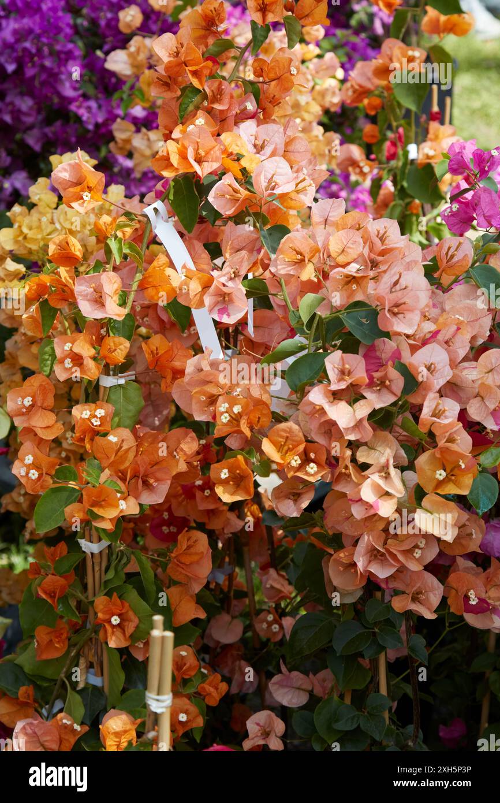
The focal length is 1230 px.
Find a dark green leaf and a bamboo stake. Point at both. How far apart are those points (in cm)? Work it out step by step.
Dark green leaf: at (185, 201), depth ≈ 111.7 cm
Bamboo stake: at (382, 668), depth ≈ 111.8 cm
Gap in the image plane ≈ 46.1 cm
Depth gap = 111.8 − 111.7 = 0.1 cm
Straight-line distance = √(gap in the image plane² + depth gap²) = √(46.1² + 0.1²) = 46.1 cm
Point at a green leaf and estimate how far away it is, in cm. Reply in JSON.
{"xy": [114, 677], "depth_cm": 108.6}
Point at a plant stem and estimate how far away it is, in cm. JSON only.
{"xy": [413, 679], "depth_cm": 112.5}
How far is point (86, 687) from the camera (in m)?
1.133
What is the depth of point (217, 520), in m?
1.211
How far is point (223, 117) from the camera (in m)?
1.137
